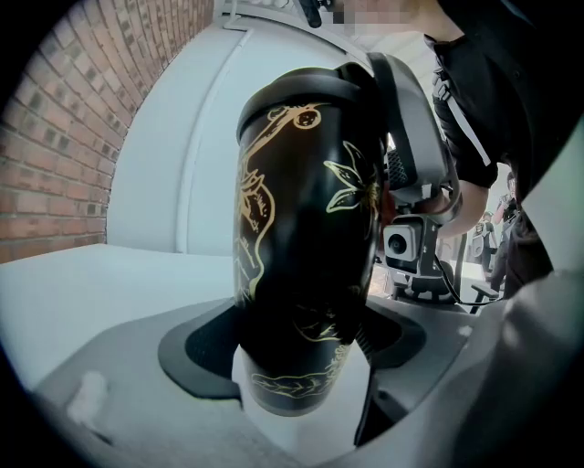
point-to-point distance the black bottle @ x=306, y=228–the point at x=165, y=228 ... 61.3 centimetres
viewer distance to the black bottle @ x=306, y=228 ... 6.1 centimetres
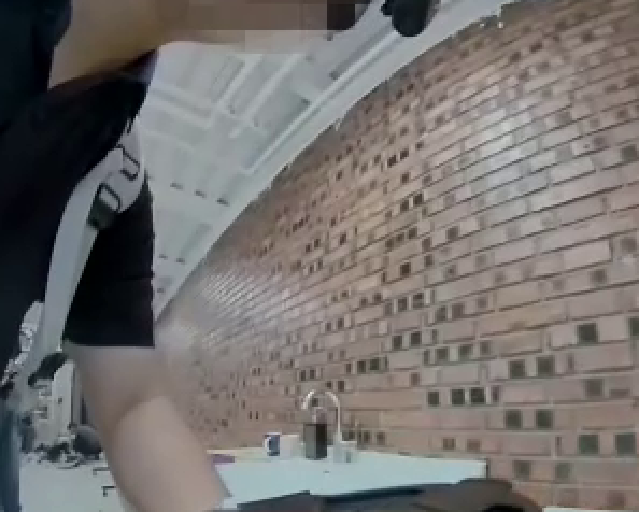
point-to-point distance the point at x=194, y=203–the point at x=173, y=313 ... 171.6 centimetres
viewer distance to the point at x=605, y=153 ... 61.1 centimetres
